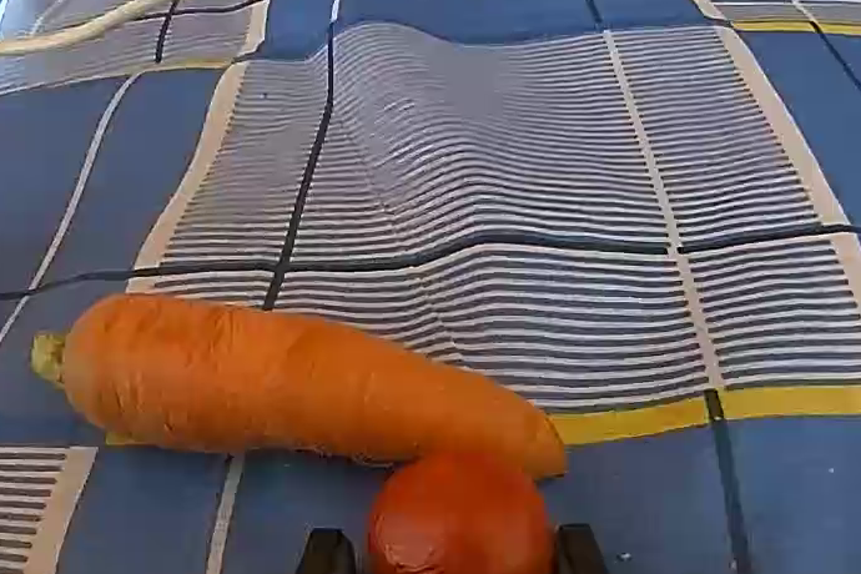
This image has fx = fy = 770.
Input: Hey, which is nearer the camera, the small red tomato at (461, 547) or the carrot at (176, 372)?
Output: small red tomato
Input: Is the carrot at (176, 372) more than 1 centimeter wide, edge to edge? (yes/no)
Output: Yes
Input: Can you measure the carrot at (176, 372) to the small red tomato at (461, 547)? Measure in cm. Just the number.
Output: 6.1
